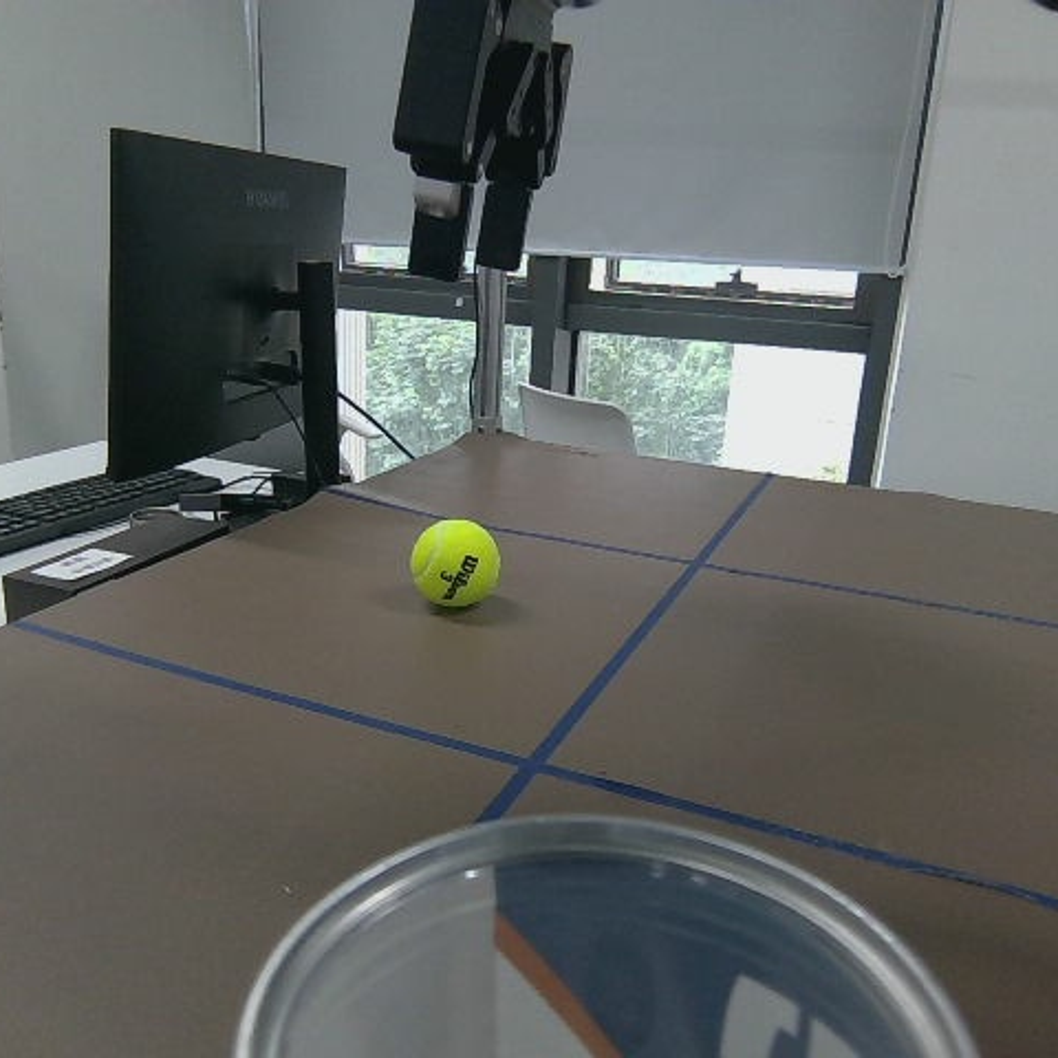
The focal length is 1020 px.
narrower than 40mm, the yellow tennis ball? Return a boolean.
False
Can you tell how far the yellow tennis ball is from the camera, in millimeters? Tell me briefly.
The camera is 763mm from the yellow tennis ball.
